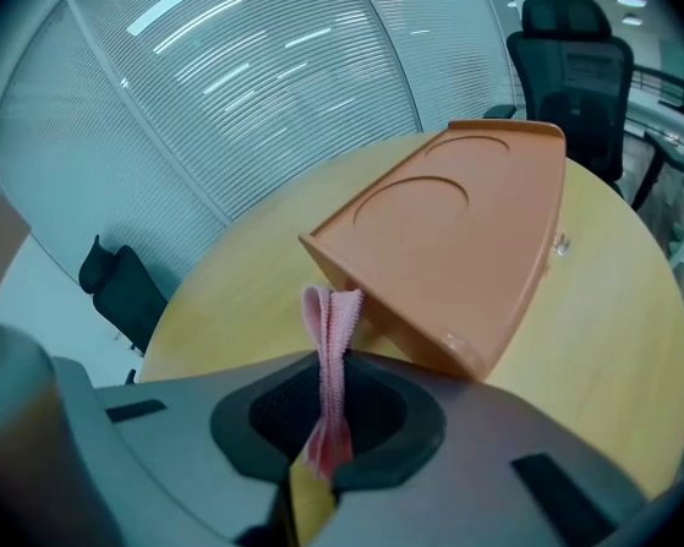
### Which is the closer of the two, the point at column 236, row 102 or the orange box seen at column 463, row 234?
The orange box seen at column 463, row 234.

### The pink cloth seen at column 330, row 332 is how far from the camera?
Approx. 9.4 centimeters.

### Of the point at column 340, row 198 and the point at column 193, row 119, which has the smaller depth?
The point at column 340, row 198.

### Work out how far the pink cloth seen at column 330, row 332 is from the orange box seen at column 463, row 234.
Approx. 8.7 centimeters.

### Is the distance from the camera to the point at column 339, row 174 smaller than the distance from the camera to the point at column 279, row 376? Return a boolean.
False

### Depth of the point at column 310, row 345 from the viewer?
Approx. 16.9 centimeters.

